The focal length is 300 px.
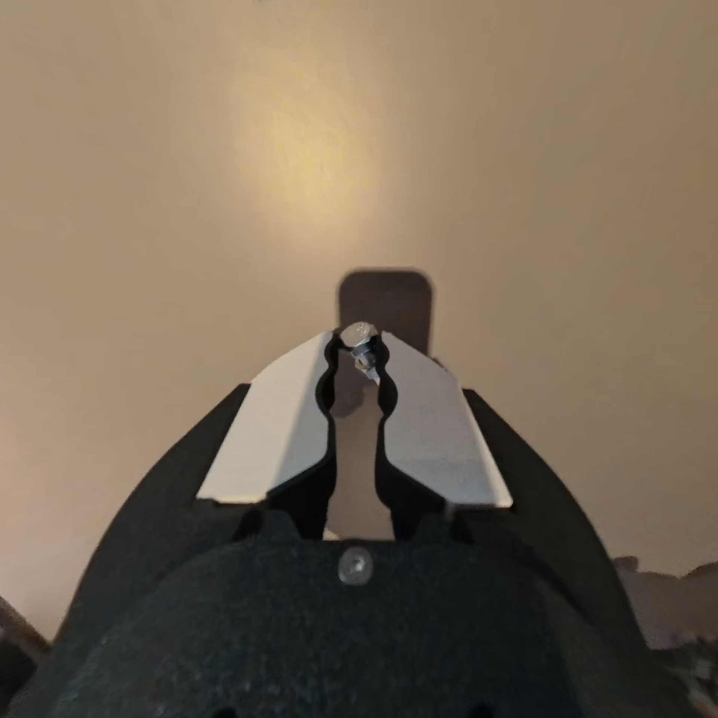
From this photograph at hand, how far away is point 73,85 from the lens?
0.119m

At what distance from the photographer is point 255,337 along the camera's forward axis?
15.9 centimetres

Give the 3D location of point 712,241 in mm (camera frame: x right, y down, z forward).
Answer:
(172, -57, 147)

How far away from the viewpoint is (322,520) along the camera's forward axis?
20.6 centimetres

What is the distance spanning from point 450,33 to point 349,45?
0.129 feet

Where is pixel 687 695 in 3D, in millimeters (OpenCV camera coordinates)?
(243, 249, 223)

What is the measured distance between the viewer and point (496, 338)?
16.3cm

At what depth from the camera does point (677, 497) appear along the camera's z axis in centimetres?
20.8

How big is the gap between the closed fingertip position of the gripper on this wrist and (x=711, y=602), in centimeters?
38.1

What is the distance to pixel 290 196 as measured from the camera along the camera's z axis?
13.6cm

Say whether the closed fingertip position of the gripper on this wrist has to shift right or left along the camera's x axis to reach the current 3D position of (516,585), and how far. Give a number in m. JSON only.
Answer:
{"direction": "right", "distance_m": 0.026}

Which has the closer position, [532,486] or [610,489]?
[532,486]

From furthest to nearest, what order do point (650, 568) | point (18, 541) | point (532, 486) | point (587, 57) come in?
point (650, 568)
point (18, 541)
point (587, 57)
point (532, 486)

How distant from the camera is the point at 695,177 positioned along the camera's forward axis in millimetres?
137

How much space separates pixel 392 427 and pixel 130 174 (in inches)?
6.10

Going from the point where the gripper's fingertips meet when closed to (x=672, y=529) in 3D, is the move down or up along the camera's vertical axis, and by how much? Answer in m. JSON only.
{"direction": "down", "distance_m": 0.134}

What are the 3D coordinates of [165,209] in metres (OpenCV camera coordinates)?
(-0.087, -0.067, 0.136)

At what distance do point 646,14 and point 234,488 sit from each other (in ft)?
0.713

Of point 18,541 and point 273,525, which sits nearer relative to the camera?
point 273,525

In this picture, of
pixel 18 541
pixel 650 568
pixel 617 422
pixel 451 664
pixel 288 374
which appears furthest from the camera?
pixel 650 568

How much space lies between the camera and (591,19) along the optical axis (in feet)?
0.381

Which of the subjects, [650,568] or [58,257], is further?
[650,568]

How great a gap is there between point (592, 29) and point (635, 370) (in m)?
0.160

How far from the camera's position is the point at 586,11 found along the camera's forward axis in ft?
0.378

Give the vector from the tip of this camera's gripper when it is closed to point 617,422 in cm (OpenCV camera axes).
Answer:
(15.9, 4.8, 4.1)

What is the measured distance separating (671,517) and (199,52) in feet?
1.247

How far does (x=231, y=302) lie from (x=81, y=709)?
0.457ft
